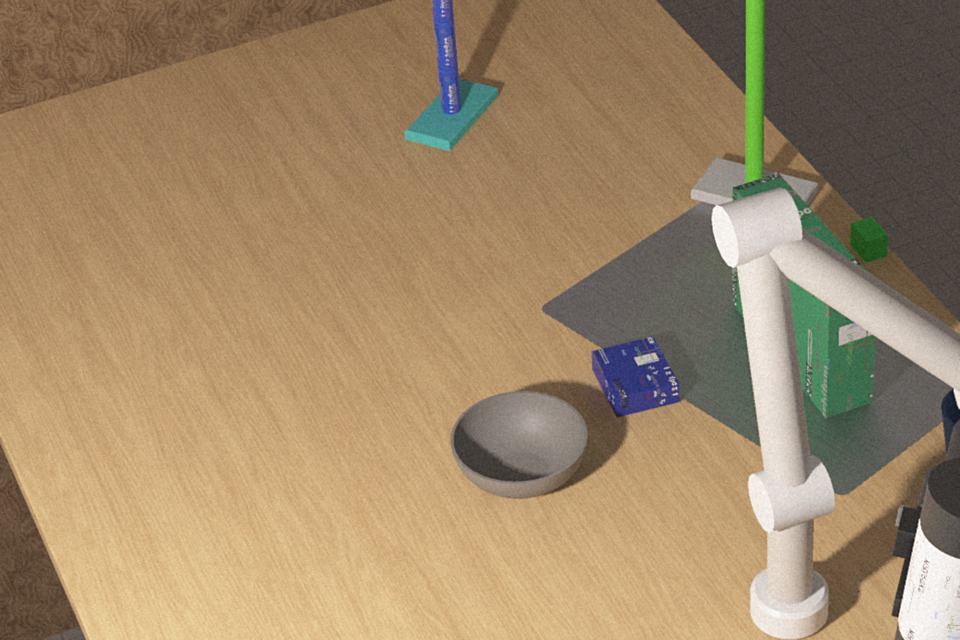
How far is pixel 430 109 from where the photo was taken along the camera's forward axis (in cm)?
309.9

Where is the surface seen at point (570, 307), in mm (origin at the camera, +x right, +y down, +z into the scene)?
(100, -14, 2814)

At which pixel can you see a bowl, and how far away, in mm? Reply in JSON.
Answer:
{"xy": [519, 443], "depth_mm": 2640}

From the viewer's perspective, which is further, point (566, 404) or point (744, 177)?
point (744, 177)

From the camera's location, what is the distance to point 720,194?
2930 millimetres

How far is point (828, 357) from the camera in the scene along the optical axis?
2.59 m

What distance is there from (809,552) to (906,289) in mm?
526

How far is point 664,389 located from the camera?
2663 mm

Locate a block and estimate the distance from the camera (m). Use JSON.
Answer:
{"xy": [868, 239], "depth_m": 2.824}

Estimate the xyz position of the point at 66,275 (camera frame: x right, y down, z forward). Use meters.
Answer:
(-0.473, -0.051, 2.918)

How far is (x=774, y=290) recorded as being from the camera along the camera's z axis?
88.07 inches

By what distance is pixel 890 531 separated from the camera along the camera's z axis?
2.52 meters

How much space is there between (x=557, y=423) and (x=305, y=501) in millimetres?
271

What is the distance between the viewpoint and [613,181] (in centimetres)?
298.8

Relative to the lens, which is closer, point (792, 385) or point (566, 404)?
point (792, 385)

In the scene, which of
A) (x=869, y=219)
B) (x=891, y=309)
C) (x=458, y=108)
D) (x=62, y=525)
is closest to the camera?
(x=891, y=309)

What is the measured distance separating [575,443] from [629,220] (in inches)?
16.08

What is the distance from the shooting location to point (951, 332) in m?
2.26

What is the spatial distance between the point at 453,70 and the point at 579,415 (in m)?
0.61
